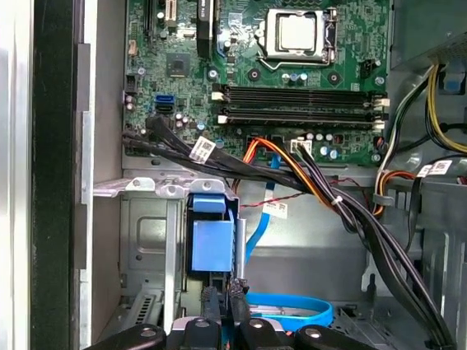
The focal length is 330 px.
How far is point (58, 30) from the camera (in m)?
0.146
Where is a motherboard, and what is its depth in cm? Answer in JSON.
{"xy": [240, 56], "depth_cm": 30.2}
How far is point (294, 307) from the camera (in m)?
0.307
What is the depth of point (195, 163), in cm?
24.5
